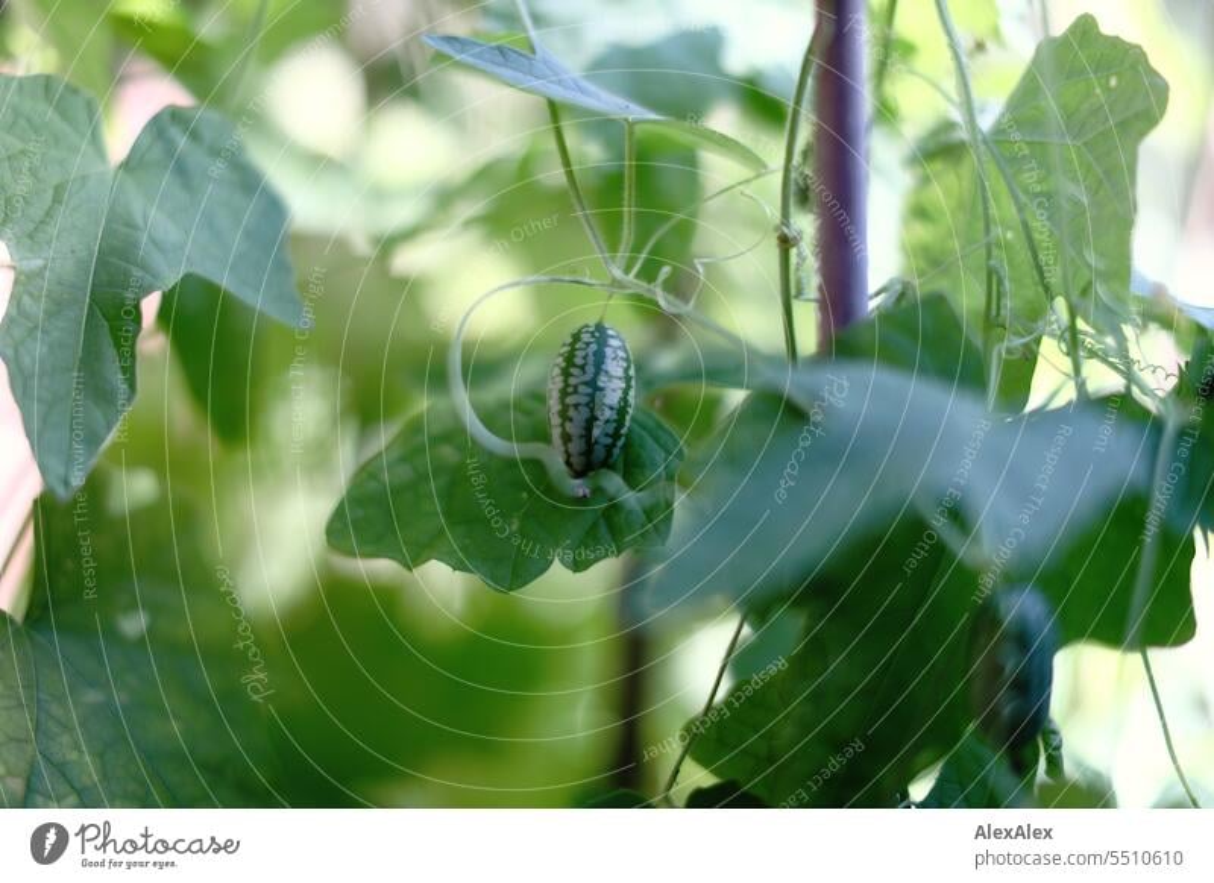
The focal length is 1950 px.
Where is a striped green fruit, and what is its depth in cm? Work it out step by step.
Pixel: (591, 398)
Endpoints: (583, 475), (598, 322)
Size in the image = sqrt((598 - 583)^2 + (475 - 322)^2) = 154 px
Real size: about 2.6 cm
Depth = focal length * real size / size in the image = 1950 * 2.6 / 154 = 32.9 cm
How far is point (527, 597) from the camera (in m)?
0.340
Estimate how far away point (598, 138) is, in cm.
34.3
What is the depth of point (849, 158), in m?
0.351
